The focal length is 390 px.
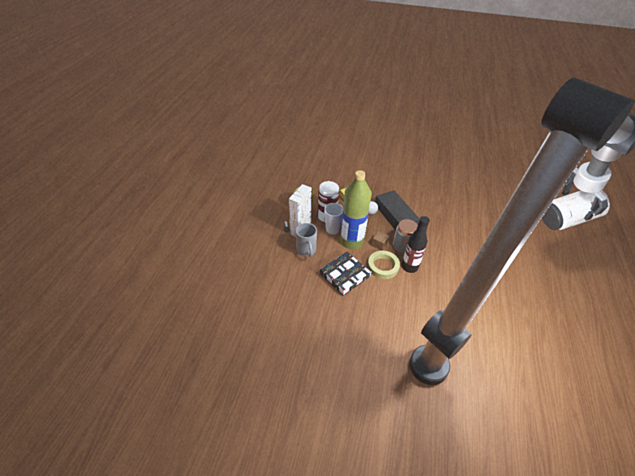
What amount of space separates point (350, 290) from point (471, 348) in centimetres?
40.3

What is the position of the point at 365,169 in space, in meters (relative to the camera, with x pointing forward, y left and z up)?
(1.743, -0.215, 0.307)

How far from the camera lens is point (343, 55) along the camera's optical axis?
2580mm

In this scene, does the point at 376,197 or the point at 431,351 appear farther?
the point at 376,197

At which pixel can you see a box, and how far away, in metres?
(394,209), 1.494 metres

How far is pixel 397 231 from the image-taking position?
1.363 metres

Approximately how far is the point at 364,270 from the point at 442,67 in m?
1.790

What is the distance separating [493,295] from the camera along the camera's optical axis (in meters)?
1.292

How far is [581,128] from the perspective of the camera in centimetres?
58.7

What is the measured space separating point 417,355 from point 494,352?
9.68 inches

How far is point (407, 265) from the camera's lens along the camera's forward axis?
4.357ft

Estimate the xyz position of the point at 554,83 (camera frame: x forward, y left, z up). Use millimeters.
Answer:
(2366, -1440, 938)

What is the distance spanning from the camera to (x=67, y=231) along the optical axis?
1.445 metres

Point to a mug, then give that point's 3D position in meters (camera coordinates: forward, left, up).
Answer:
(305,243), at (1.337, 0.040, -0.018)

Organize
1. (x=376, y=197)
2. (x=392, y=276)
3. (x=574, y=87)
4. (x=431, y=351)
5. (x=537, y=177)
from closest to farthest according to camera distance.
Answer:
1. (x=574, y=87)
2. (x=537, y=177)
3. (x=431, y=351)
4. (x=392, y=276)
5. (x=376, y=197)

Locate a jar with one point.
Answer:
[403, 234]

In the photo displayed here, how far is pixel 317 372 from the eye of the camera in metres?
1.099

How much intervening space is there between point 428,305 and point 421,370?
251mm

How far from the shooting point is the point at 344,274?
1.301 m

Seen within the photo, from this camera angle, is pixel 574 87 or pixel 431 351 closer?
pixel 574 87
